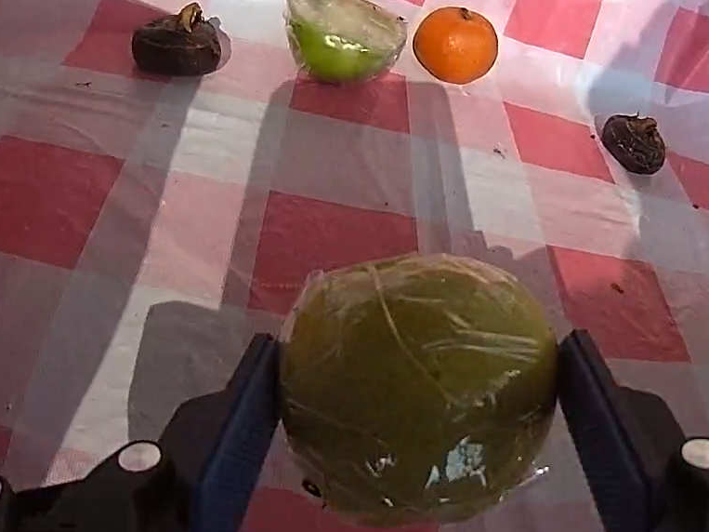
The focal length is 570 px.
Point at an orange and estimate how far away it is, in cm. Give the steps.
Location: (454, 42)
Edges: (455, 7), (455, 83)
Span in the image = 83 - 7 = 76 px
Actual span ≈ 4.2 cm
Depth = focal length · actual span / span in the image = 570 · 4.2 / 76 = 31.5 cm
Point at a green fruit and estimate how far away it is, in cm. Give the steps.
Location: (341, 37)
Edges: (287, 25), (398, 53)
Span in the image = √((398 - 287)² + (53 - 25)²) = 114 px
Actual span ≈ 5.3 cm
Depth = focal length · actual span / span in the image = 570 · 5.3 / 114 = 26.5 cm
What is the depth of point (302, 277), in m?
0.183
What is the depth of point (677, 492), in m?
0.069
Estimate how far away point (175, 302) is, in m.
0.159
